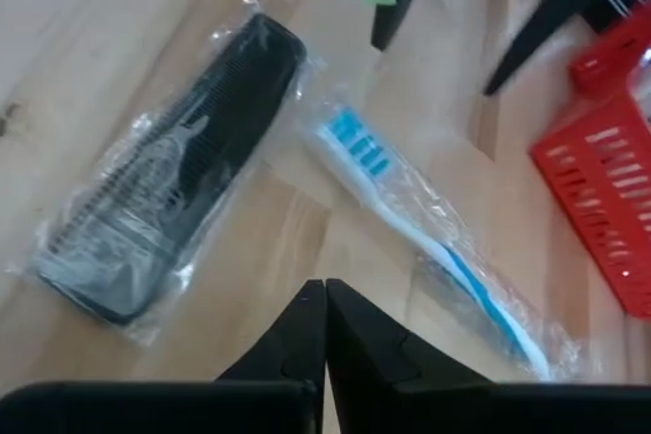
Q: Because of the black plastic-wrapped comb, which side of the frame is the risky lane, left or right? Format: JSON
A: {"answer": "left"}
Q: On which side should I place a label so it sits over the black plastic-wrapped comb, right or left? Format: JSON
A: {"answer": "left"}
